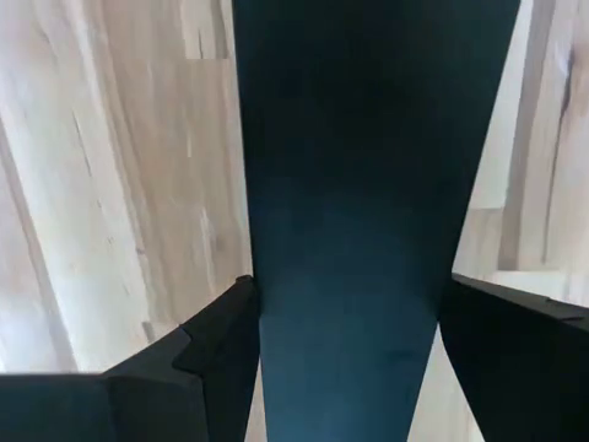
does the camera sit more than 100 millimetres from the duct cover at (355,184)
(1) No
(2) Yes
Answer: 1
Check the photo: how much farther is the spot at (86,330) than the spot at (171,339)?
(1) 149 millimetres
(2) 73 millimetres
(3) 36 millimetres
Answer: 1
Could you estimate how far the spot at (535,227) is from the camera?
(1) 174 millimetres
(2) 330 millimetres
(3) 1188 millimetres
(4) 626 millimetres
Answer: 1
